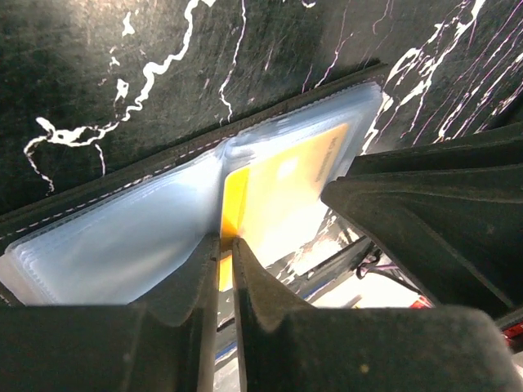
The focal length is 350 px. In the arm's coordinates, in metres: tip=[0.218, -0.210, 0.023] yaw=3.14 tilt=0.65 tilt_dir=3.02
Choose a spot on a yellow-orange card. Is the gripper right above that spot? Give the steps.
Yellow-orange card: pixel (273, 208)
Where the gripper would land: (213, 229)
Error right in the picture ≈ 0.022 m
Error up in the picture ≈ 0.011 m
Picture right, in the arm's axes = (cos(yaw), sin(yaw)) = (cos(3.14), sin(3.14)) = (-1.000, 0.002)
Picture up, in the arm's axes = (-sin(yaw), cos(yaw)) = (-0.002, -1.000)
Move = error right * picture right + error up * picture up = 0.022 * (-1.000, 0.002) + 0.011 * (-0.002, -1.000) = (-0.022, -0.011) m
Goal = tip + move = (0.218, -0.210) + (-0.022, -0.011) = (0.196, -0.221) m
Length of the move = sqrt((-0.022)^2 + (-0.011)^2) = 0.025 m
Lined up (within 0.02 m)? 0.025 >= 0.02, so no
